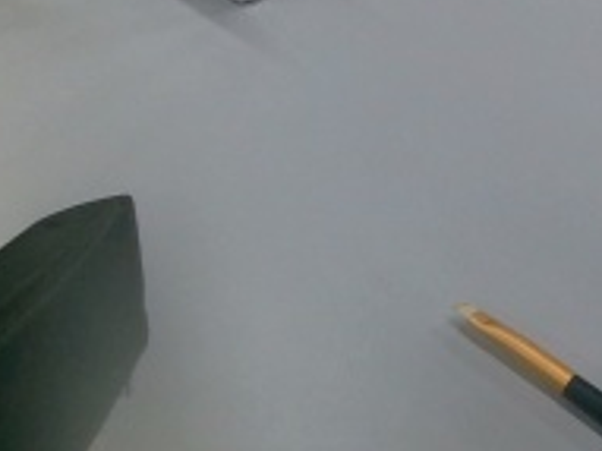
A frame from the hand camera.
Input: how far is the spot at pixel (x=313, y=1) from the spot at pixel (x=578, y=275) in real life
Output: 20.9 cm
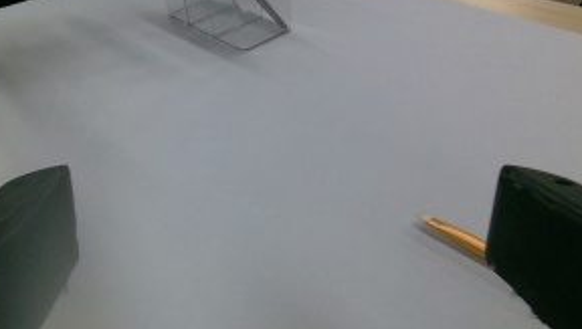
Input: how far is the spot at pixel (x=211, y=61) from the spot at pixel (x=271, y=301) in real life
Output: 23.2 cm
